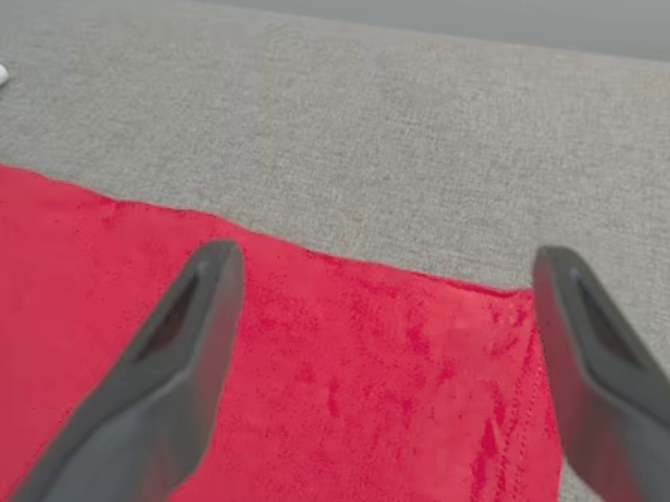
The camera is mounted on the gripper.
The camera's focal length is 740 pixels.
1. Figure out whether point (370, 312) or point (17, 186) is nearer the camera. Tell me briefly.
The nearer one is point (370, 312).
2. What distance separates point (155, 98) from point (373, 501) in centimeters? Tell me briefly.
I'd say 20.6 cm.
3. quick q: point (373, 501) under 40 cm from the cam? (Y/N)
Y
4. How far away from the viewer does point (379, 414) sit in centimeters? Tell me briefly.
23.3 cm from the camera.
5. Estimate how far from the lens point (466, 457) is. (Unit: centimeters) Tell me briefly.
About 22.3 cm.
6. Could you estimate how far point (308, 361) is from the camera in centimeters? Tell me briefly.
24.4 cm or so.
7. Checking: how far is point (155, 98) from my camera right now in centimeters? Tell me briefly.
Around 33.4 cm.
